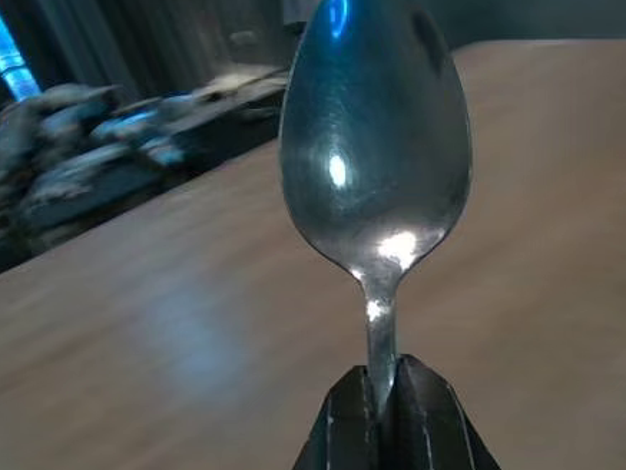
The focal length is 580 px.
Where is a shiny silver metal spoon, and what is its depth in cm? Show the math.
Position in the image: (376, 125)
Endpoints: (285, 200), (467, 182)
Apparent size = √((467 − 285)² + (200 − 182)²) = 183 px
Physical size ≈ 3.8 cm
Depth = focal length × physical size / apparent size = 580 × 3.8 / 183 = 12.0 cm
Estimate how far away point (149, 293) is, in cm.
46.4
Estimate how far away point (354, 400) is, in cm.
9.4
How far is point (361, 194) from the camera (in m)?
0.116
